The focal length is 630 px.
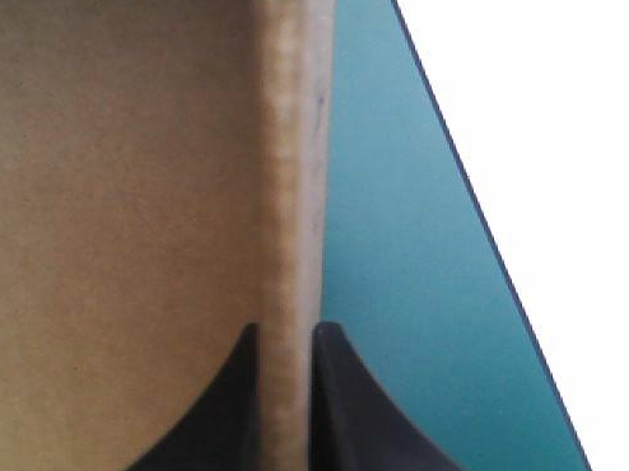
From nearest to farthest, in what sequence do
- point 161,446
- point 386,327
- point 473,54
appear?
point 161,446 → point 386,327 → point 473,54

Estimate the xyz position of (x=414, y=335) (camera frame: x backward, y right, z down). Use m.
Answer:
(-0.268, 0.042, 0.042)

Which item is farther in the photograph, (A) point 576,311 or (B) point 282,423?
(A) point 576,311

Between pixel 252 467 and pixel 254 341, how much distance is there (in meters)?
0.03

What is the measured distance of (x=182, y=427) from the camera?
8.3 cm

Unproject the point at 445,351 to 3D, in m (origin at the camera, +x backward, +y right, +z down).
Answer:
(-0.270, 0.054, 0.049)

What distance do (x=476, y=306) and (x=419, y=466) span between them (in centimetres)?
20.2

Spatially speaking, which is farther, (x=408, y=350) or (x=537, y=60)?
(x=537, y=60)

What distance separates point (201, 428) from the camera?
3.25 inches

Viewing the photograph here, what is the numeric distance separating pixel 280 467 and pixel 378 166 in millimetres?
190

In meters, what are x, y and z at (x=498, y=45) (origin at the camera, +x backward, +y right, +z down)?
(-0.337, 0.098, -0.101)

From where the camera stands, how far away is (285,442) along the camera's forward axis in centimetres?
8.4

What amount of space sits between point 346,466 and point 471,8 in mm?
308

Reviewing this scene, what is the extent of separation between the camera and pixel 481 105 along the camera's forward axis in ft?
1.11

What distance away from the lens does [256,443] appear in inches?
3.17

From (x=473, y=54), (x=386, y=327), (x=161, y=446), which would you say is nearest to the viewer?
(x=161, y=446)

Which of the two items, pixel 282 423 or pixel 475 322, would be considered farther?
pixel 475 322

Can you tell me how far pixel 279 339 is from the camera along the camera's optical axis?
79mm

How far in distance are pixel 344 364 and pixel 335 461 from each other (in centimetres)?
2.3

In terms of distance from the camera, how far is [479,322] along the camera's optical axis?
0.27 metres

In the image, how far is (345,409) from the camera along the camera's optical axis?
8.9 cm

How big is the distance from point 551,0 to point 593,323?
0.574 ft

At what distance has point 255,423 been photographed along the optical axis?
0.276 feet
